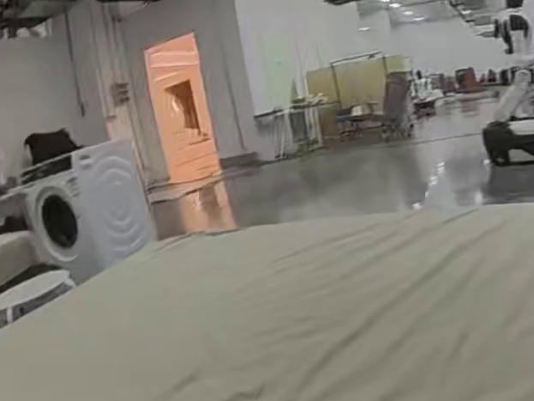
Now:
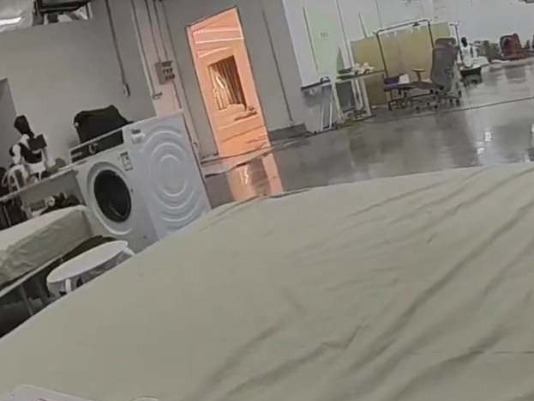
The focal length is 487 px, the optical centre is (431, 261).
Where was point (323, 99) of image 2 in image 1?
[276, 128]
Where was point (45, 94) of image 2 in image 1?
[1, 109]
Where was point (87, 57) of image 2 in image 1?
[44, 75]
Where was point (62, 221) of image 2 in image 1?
[6, 246]
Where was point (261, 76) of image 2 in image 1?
[215, 103]
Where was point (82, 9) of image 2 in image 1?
[42, 25]
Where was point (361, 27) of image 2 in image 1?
[317, 56]
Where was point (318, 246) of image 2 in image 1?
[245, 291]
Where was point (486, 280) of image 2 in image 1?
[397, 333]
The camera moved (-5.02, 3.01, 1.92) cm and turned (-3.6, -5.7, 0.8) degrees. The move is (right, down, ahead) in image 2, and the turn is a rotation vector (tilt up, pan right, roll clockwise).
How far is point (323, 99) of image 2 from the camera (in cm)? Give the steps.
In image 1: (276, 128)
Lens distortion: too large to triangulate
Estimated depth ≈ 747.2 cm
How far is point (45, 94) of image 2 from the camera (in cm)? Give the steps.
In image 1: (1, 109)
Lens distortion: too large to triangulate
Estimated depth ≈ 539.9 cm
